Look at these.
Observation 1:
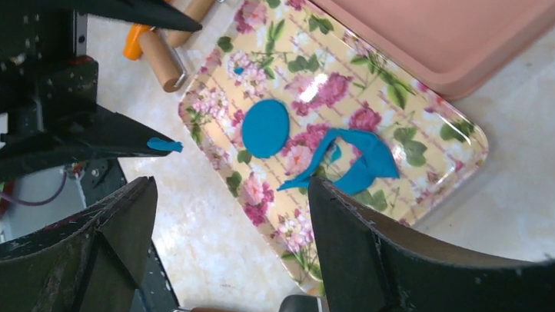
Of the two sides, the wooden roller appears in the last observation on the left.
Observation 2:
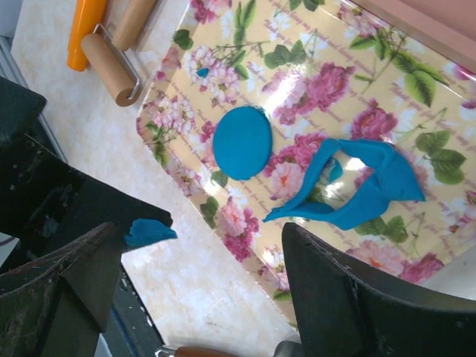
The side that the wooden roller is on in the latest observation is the left.
